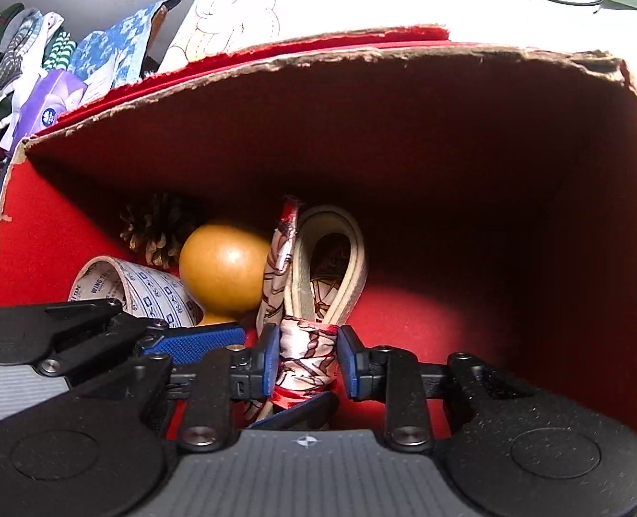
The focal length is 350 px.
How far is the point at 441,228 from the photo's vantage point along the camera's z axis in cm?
18.5

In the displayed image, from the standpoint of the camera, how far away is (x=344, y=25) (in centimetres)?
24.5

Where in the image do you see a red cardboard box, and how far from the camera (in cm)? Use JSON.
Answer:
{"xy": [403, 124], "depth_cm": 10.7}

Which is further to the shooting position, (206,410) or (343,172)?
(343,172)

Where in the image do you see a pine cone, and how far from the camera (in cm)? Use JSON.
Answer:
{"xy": [159, 225], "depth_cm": 21.2}

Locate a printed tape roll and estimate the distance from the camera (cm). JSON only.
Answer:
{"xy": [124, 282], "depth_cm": 18.0}

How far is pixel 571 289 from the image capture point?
0.343 feet

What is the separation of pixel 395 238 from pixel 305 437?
0.15m

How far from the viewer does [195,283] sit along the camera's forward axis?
0.565ft

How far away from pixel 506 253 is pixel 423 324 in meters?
0.06

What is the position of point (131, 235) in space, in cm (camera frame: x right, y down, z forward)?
(-12.5, -1.4, 21.6)

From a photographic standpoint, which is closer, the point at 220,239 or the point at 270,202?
the point at 220,239

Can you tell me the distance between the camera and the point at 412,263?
7.38 inches

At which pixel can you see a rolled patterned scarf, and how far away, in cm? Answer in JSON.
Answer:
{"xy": [278, 263], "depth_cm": 14.2}

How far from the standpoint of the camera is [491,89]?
81 millimetres

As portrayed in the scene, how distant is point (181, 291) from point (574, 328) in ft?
0.71

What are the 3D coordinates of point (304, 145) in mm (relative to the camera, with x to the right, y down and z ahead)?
(-5, -43, 130)

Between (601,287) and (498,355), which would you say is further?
(498,355)

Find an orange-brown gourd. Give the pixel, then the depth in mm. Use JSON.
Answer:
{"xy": [225, 269], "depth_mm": 168}

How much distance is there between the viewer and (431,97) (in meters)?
0.09

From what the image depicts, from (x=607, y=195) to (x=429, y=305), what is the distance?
0.12 meters

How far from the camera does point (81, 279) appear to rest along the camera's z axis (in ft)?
0.67
